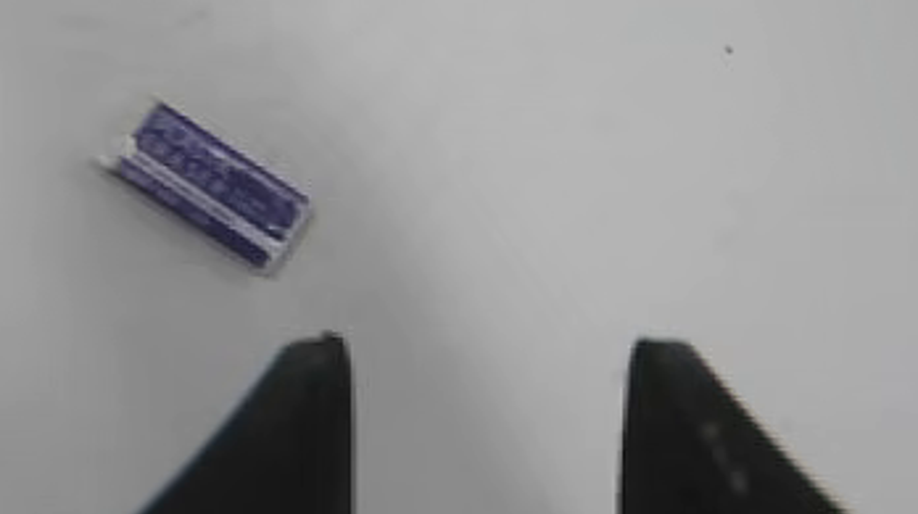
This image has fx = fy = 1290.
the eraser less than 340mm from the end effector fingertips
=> yep
